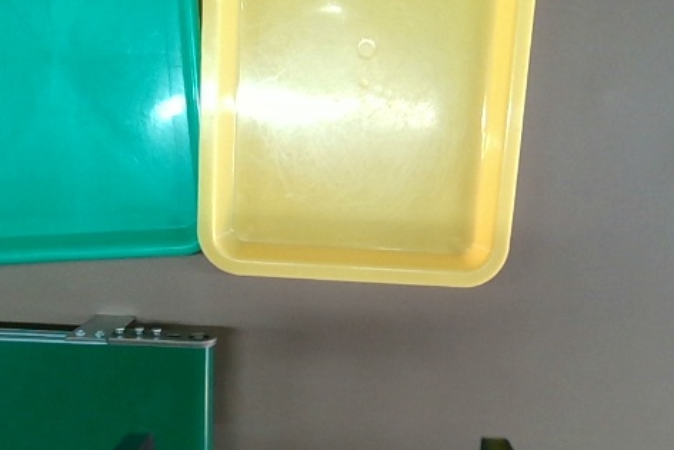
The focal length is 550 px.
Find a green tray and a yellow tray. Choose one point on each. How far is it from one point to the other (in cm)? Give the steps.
Green tray: at (49, 25), depth: about 45.5 cm
Yellow tray: at (366, 26), depth: about 46.6 cm
Offset in the image plane: about 26.4 cm
Depth offset = 46.6 - 45.5 = 1.1 cm
Distance = sqrt(offset in the image plane^2 + depth offset^2) = sqrt(26.4^2 + 1.1^2) = 26.4 cm
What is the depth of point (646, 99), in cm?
48.8
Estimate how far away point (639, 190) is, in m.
0.50
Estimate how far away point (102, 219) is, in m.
0.48
